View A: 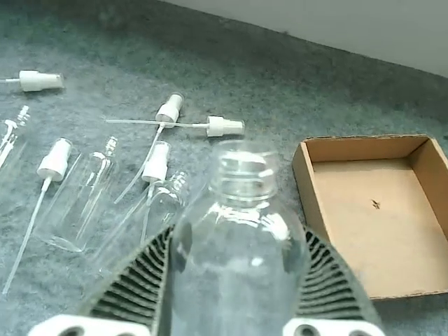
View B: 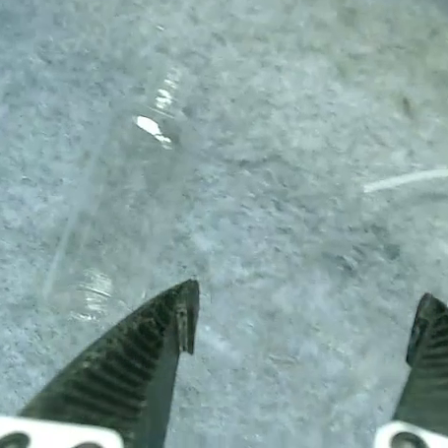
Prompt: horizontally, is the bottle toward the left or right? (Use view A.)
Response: left

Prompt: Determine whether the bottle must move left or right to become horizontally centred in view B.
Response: right

